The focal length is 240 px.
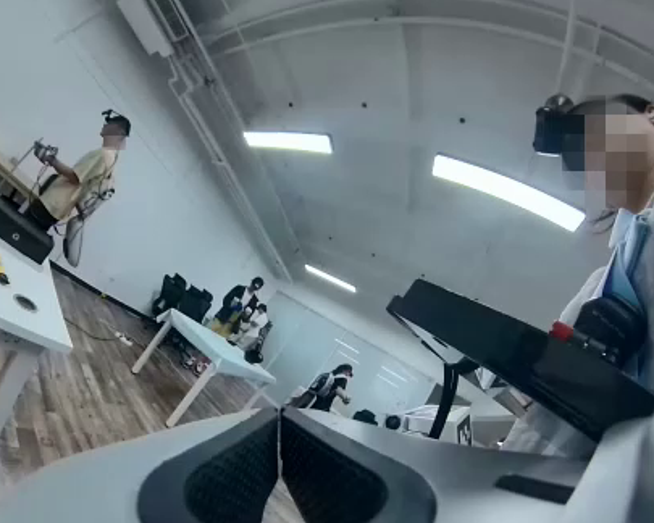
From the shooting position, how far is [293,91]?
2.80 metres

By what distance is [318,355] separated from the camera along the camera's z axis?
4.90 metres

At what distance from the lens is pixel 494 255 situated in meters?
3.23

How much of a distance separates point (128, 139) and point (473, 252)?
496.0cm

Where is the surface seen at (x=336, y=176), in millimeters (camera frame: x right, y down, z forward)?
(168, -1292, 3714)

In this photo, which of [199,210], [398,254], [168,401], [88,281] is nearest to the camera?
[168,401]

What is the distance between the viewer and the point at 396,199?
11.397 ft

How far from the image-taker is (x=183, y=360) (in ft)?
9.20

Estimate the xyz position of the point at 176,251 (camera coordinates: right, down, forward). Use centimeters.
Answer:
(-240.6, -21.9, 348.6)

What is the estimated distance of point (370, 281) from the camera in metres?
5.49

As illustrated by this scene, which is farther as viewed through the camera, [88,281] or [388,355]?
[388,355]

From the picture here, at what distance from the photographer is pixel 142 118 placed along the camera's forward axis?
2.45 m

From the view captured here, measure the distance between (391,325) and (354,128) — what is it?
405.2 cm

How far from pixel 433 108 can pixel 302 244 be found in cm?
381.9

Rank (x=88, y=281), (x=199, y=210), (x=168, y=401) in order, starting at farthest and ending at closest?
(x=199, y=210) > (x=88, y=281) > (x=168, y=401)

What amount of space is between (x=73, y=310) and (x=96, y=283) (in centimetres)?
101.7

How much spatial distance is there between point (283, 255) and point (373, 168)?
2.85 m

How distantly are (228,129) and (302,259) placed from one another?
3267 mm

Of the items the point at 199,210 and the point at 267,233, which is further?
the point at 267,233

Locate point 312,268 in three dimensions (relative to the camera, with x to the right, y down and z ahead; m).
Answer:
(-0.314, 0.157, 5.399)

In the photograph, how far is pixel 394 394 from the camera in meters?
4.48

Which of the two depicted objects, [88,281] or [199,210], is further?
[199,210]

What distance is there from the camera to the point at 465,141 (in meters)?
2.33
